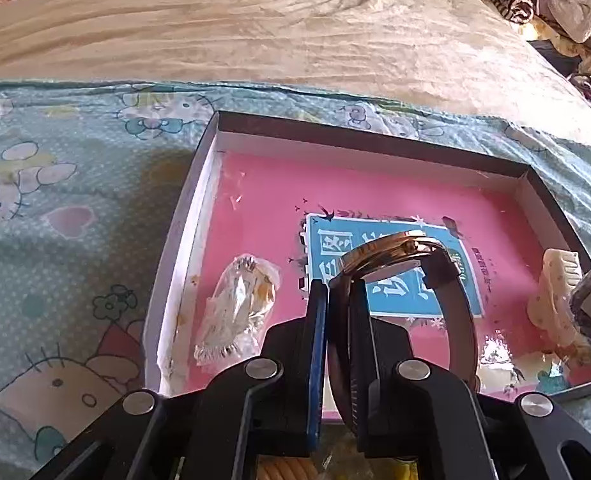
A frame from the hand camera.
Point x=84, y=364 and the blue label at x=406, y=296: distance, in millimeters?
197 mm
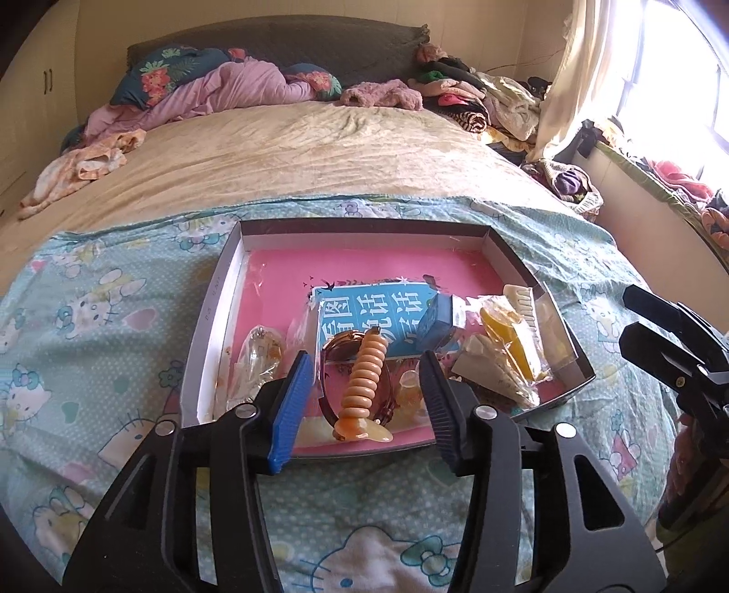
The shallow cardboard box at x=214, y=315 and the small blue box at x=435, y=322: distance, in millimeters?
166 mm
